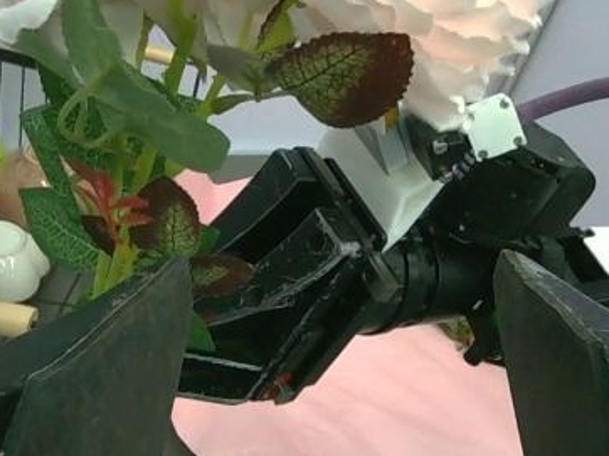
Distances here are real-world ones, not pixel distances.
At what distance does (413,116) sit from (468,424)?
554 millimetres

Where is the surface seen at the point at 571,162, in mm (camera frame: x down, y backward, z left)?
(-30, -297, -123)

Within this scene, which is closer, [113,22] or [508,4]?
[508,4]

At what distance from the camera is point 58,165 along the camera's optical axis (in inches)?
8.34

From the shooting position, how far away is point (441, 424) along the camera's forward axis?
0.691 metres

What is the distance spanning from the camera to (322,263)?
0.803 feet

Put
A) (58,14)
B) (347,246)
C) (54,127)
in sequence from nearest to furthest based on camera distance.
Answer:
(58,14), (54,127), (347,246)

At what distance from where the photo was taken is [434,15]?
0.443 ft

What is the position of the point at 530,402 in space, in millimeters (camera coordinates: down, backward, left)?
(32, -122, -42)

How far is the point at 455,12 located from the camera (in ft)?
0.444

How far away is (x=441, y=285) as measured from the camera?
317mm

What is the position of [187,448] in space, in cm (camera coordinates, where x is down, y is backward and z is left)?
(18.9, -58.6, 10.0)

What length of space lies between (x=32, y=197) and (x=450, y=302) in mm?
196

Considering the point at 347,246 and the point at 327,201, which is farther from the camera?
the point at 327,201

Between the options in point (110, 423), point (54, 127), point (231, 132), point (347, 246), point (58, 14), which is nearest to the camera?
point (110, 423)

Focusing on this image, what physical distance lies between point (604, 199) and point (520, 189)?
2.862 feet

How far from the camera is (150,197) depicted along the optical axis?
0.196 metres

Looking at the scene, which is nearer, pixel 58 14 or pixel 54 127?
pixel 58 14

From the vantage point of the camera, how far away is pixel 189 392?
0.282 meters

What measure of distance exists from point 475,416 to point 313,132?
54.2 centimetres

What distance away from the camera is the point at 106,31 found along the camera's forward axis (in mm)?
155

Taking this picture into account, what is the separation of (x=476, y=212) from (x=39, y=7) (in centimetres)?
21.2
